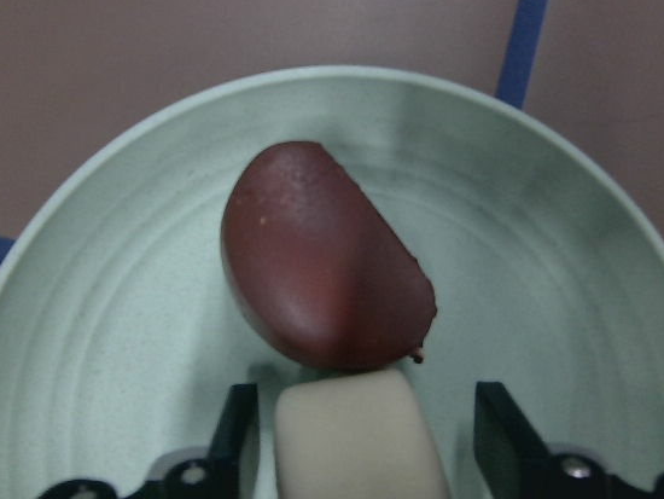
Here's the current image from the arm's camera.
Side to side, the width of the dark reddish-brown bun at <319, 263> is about 5.8cm.
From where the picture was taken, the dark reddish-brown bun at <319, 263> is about 13.1cm away.
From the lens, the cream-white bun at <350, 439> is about 11.8cm away.
